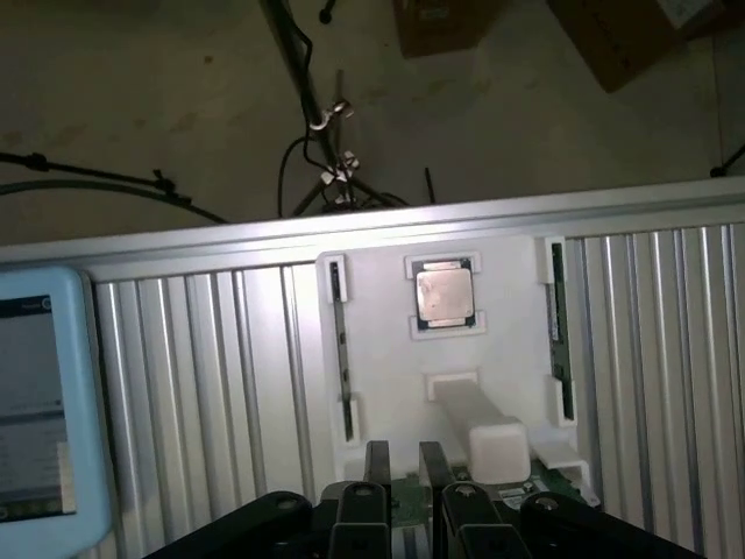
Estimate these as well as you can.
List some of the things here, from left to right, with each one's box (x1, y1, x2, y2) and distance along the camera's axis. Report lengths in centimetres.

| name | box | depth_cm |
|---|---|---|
| light blue tablet | [0, 268, 112, 559] | 33.8 |
| black tripod stand | [261, 0, 397, 217] | 81.2 |
| white plastic block | [324, 255, 349, 304] | 33.8 |
| white plastic block | [336, 394, 362, 447] | 34.5 |
| green circuit board | [391, 460, 586, 528] | 31.5 |
| cardboard box | [393, 0, 501, 58] | 107.1 |
| white plastic block | [405, 252, 482, 280] | 35.3 |
| white plastic block | [410, 311, 487, 341] | 35.5 |
| white plastic block | [425, 370, 478, 402] | 36.0 |
| white plastic block | [432, 377, 531, 484] | 22.3 |
| white plastic block | [533, 441, 599, 507] | 34.5 |
| white plastic block | [535, 236, 566, 284] | 34.5 |
| white plastic block | [546, 376, 577, 427] | 34.8 |
| cardboard box | [548, 0, 745, 92] | 108.9 |

